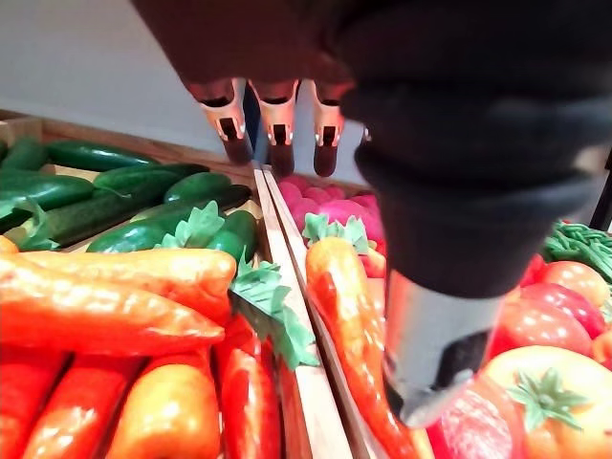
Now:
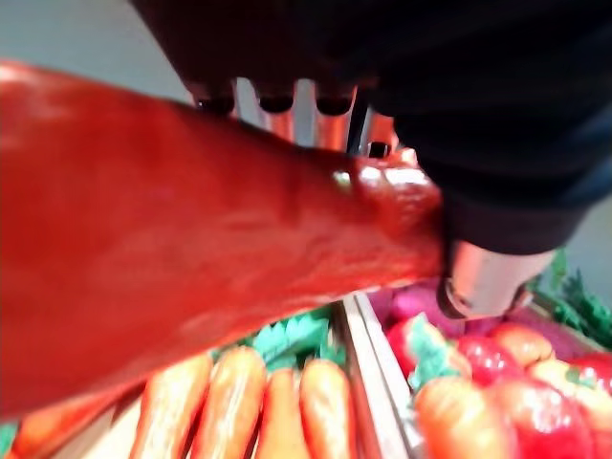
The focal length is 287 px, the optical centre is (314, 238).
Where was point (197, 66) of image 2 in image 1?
on the gripper
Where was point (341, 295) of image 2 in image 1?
moved
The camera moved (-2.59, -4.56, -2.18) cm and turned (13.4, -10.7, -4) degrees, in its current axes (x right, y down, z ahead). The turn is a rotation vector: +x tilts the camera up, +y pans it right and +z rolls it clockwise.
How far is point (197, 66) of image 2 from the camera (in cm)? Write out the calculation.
In image 1: it moves with the camera, so can't triangulate
Depth by eye ≈ 6.9 cm
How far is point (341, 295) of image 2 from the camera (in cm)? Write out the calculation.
In image 1: it moved, so can't triangulate
Depth by eye ≈ 9.0 cm
